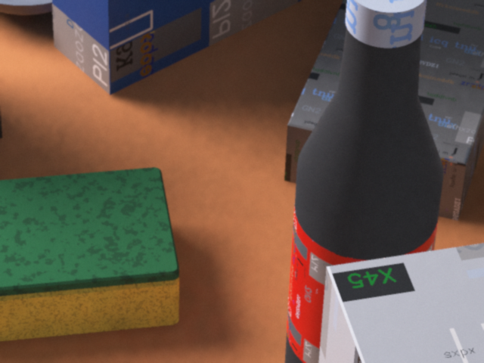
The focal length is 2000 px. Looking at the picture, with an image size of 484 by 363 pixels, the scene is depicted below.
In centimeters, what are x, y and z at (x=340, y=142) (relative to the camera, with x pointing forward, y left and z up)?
(78.9, -3.9, 1.5)

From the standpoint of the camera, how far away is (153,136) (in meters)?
1.035

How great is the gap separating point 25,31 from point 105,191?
177 mm

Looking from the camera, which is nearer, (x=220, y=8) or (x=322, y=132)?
(x=322, y=132)

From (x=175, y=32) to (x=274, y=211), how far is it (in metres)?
0.126

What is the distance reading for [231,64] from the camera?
1.079 metres

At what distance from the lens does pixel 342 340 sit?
0.730m

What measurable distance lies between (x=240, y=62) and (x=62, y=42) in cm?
9.7

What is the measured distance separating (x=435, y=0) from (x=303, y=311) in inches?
10.65

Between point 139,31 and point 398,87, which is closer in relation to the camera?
point 398,87

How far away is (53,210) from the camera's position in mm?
940

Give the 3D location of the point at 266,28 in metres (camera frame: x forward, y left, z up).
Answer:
(1.103, -0.014, 0.084)

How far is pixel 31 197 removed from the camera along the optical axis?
0.947 metres

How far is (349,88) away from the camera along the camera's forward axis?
77.7 cm

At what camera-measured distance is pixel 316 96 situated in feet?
3.288

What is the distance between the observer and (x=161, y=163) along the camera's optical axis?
1.020 metres

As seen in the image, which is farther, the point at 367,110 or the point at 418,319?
the point at 367,110
